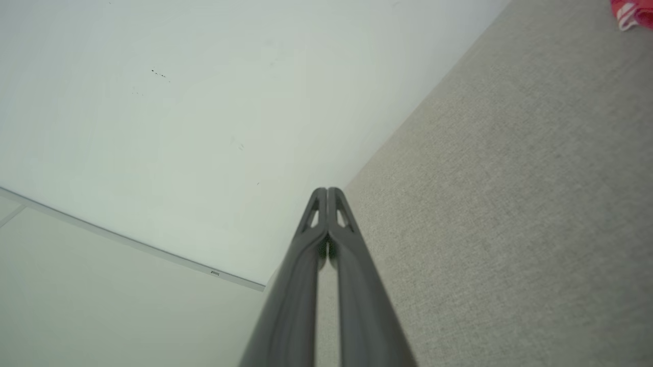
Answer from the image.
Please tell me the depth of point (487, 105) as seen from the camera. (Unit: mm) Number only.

250

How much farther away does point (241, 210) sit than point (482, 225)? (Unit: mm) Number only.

685

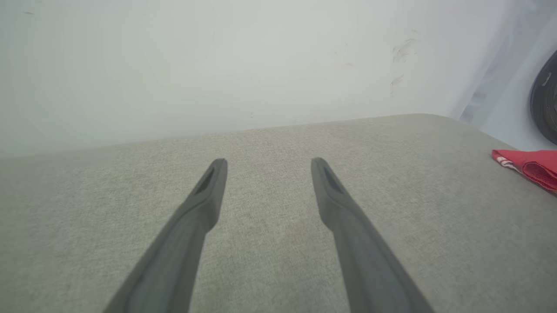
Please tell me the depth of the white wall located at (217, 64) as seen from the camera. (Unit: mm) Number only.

464

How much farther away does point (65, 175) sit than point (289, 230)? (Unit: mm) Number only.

48

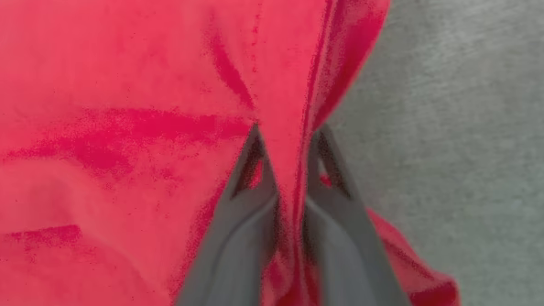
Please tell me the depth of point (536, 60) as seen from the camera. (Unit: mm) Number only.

122

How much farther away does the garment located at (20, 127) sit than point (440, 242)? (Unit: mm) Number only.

35

